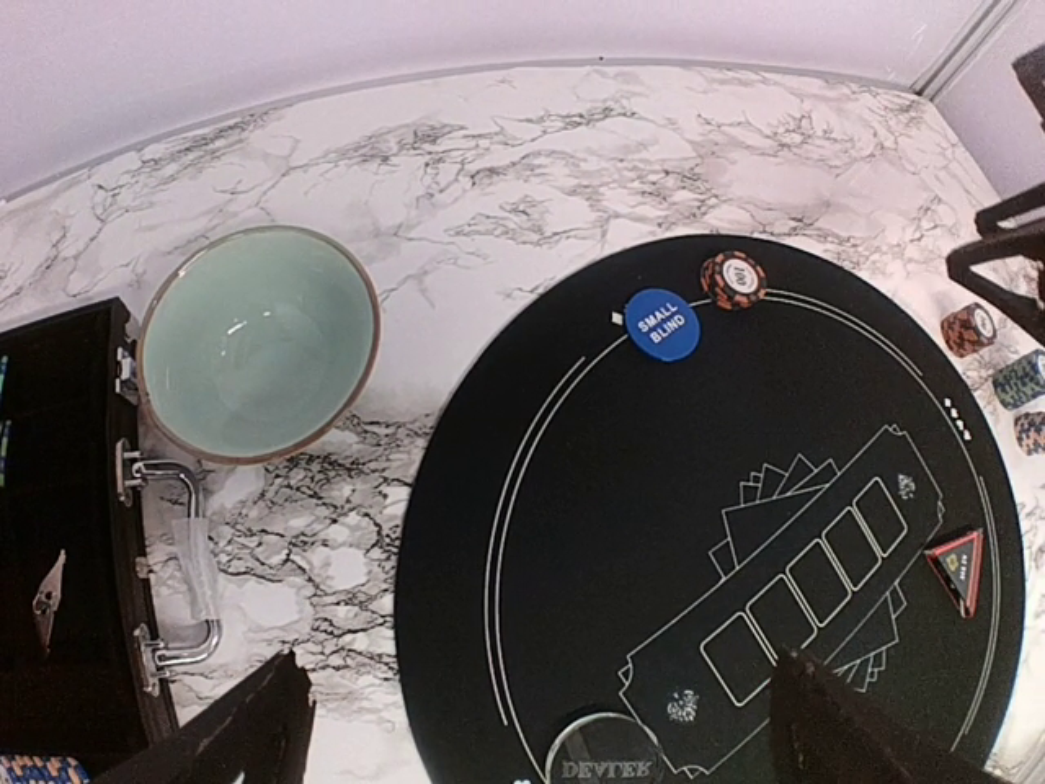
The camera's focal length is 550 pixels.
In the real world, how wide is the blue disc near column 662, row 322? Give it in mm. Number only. 50
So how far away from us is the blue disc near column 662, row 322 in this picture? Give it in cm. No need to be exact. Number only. 33
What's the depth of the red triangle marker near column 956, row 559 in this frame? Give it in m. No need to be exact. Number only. 0.30
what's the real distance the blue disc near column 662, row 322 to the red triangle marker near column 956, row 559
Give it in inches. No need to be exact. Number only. 11
